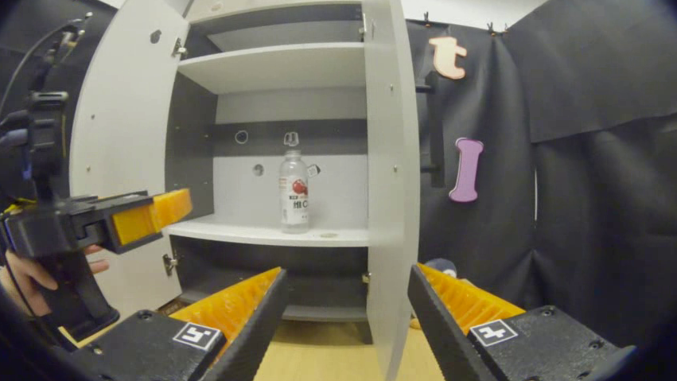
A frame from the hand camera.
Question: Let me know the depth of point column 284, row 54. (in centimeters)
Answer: Approx. 47.2 centimeters.

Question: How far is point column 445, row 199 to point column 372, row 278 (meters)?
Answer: Approx. 0.676 meters.

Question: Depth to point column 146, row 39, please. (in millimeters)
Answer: Approx. 314 millimeters.

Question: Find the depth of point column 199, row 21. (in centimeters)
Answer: Approx. 43.9 centimeters.

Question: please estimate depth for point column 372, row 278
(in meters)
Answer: Approx. 0.452 meters.

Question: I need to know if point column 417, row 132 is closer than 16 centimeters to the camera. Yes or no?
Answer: No.

